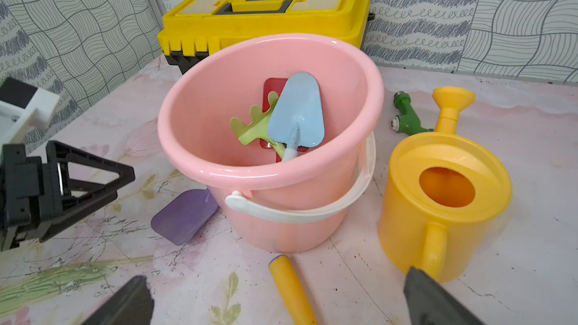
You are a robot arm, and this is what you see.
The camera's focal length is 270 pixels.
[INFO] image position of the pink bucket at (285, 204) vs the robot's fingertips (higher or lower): higher
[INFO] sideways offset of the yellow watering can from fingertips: right: 16 centimeters
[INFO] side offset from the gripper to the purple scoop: left: 12 centimeters
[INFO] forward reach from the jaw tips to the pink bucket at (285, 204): 11 centimeters
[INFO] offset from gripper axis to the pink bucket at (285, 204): right: 1 centimeter, then down: 6 centimeters
